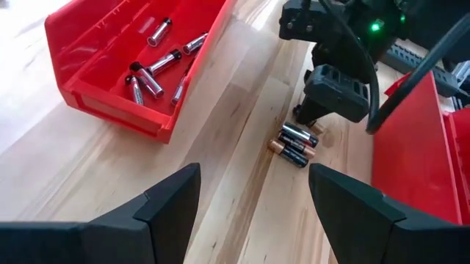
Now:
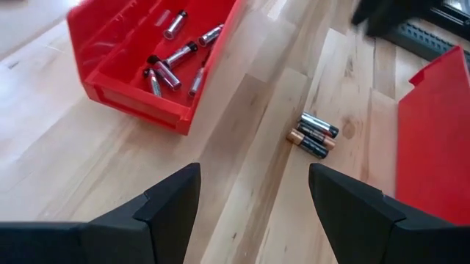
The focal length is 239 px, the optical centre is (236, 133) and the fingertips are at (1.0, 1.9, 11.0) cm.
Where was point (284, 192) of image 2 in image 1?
[264, 202]
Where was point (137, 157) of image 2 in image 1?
[117, 165]
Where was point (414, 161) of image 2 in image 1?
[388, 169]
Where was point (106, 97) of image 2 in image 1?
[85, 104]
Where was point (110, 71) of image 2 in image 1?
[90, 78]
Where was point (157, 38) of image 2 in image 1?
[140, 45]
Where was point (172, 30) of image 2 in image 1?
[156, 37]
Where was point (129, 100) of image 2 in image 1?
[109, 107]
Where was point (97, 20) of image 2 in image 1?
[77, 27]
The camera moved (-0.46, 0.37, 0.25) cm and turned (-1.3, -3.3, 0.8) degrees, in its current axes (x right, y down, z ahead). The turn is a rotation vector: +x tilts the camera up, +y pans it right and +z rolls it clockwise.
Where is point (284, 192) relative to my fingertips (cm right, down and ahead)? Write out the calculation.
In image 1: (264, 202)
Lens distortion: small
Without the rotation = (264, 202) rotated by (1.3, 3.3, -0.8) degrees = (279, 196)
Shift in x = 279 - 284 = -5 px, too small to triangulate
Depth by eye ~ 24.5 cm
Right of the camera = (x - centre x) * depth / focal length = (284 - 236) * 24.5 / 239 = 4.9 cm
Down from the camera = (y - centre y) * depth / focal length = (192 - 133) * 24.5 / 239 = 6.0 cm
From the fingertips = (right, down, depth) - fingertips = (4.9, 6.0, 24.5) - (1.0, 1.9, 11.0) = (3.9, 4.1, 13.5) cm
Is that point where the fingertips would close? no
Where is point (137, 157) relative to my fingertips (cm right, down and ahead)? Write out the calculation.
In image 1: (117, 165)
Lens distortion: small
Without the rotation = (117, 165) rotated by (1.3, 3.3, -0.8) degrees = (134, 160)
Shift in x = 134 - 137 = -3 px, too small to triangulate
Depth by eye ~ 22.6 cm
Right of the camera = (x - centre x) * depth / focal length = (137 - 236) * 22.6 / 239 = -9.4 cm
Down from the camera = (y - centre y) * depth / focal length = (157 - 133) * 22.6 / 239 = 2.3 cm
From the fingertips = (right, down, depth) - fingertips = (-9.4, 2.3, 22.6) - (1.0, 1.9, 11.0) = (-10.4, 0.4, 11.6) cm
Is that point where the fingertips would close? no
